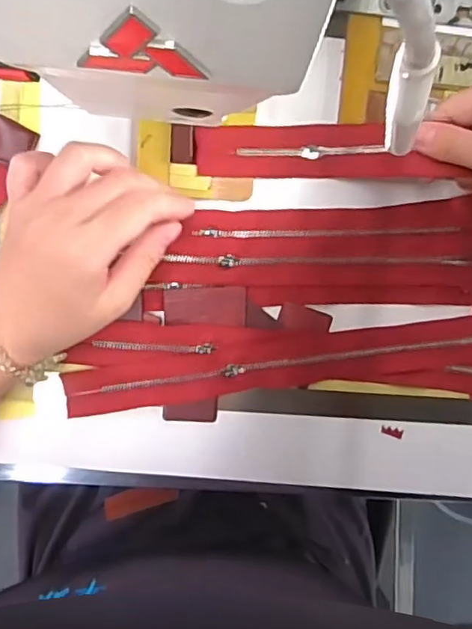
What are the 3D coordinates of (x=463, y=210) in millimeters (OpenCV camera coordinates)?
(148, -68, 391)

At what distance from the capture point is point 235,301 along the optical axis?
0.376 m

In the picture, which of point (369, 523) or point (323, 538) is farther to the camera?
point (369, 523)

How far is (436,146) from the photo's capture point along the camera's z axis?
0.330 meters

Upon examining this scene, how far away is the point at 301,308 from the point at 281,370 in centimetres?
4.3

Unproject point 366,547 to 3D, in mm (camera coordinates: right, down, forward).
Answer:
(126, 225, 569)

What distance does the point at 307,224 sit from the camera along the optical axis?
1.236 feet

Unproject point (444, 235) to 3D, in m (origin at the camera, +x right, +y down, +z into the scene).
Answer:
(0.137, -0.051, 0.392)

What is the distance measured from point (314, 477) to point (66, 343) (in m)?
0.190

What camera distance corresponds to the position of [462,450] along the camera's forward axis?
415mm

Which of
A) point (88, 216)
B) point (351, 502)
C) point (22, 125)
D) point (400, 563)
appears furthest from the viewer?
point (400, 563)

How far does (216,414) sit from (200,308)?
2.83 inches

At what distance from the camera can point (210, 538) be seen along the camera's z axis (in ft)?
1.371

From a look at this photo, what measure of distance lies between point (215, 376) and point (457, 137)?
197mm

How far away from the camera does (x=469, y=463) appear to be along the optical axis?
1.364 ft

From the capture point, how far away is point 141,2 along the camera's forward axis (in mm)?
143

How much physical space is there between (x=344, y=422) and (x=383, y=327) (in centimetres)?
6.9

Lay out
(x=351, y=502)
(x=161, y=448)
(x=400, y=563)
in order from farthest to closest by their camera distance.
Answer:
(x=400, y=563)
(x=351, y=502)
(x=161, y=448)

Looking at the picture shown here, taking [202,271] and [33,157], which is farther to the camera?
[202,271]

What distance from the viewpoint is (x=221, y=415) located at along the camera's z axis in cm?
40.0

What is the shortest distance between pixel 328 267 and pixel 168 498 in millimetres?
231

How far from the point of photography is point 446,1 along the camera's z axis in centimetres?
36.7

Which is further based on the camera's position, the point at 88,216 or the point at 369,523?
the point at 369,523
